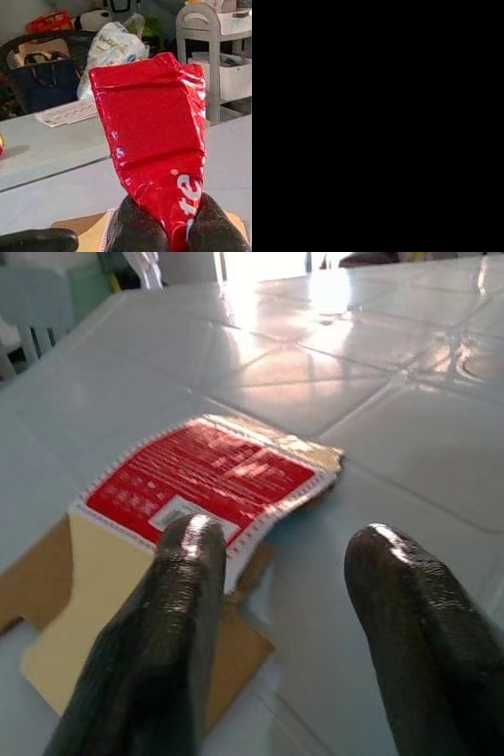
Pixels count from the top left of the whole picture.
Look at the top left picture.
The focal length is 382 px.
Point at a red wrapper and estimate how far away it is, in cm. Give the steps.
Pixel: (154, 143)
Opposite edges: (118, 176), (205, 157)
Apparent span = √((205 - 118)² + (176 - 157)²) = 89 px
Actual span ≈ 2.1 cm
Depth = focal length · actual span / apparent span = 382 · 2.1 / 89 = 9.0 cm
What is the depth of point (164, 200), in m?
0.08
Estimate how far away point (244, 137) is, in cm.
50.6
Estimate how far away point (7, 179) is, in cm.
105.3
